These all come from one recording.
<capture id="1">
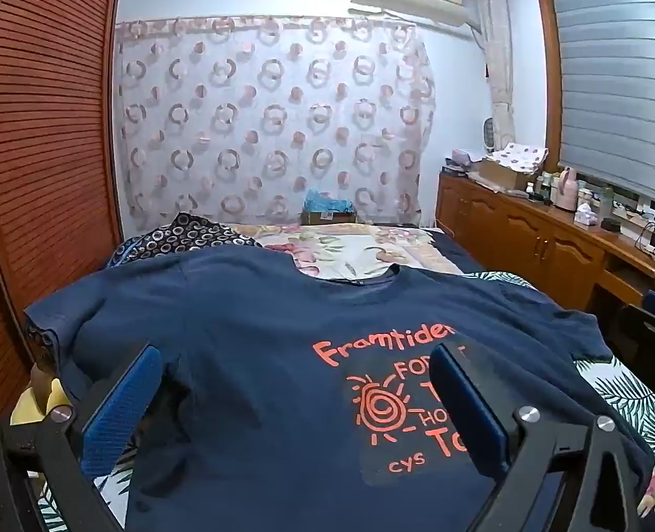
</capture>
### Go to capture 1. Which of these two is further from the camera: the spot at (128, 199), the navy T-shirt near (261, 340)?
the spot at (128, 199)

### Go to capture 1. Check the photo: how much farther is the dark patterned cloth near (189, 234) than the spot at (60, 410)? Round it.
around 1 foot

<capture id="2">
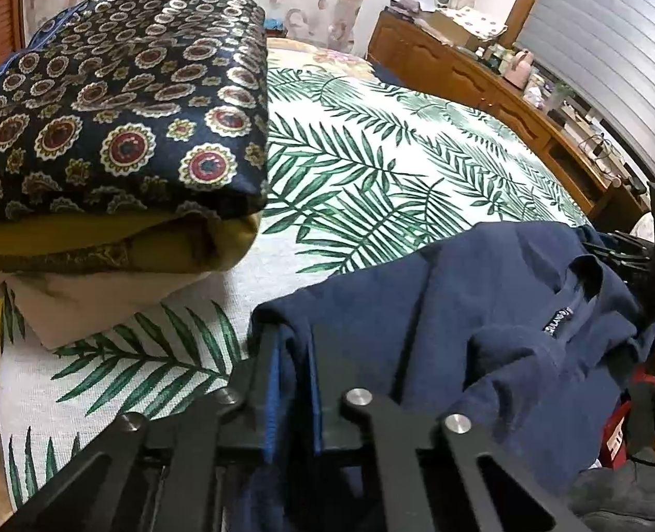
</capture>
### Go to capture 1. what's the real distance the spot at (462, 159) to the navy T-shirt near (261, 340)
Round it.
around 7 feet

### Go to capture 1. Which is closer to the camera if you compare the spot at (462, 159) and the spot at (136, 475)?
the spot at (136, 475)

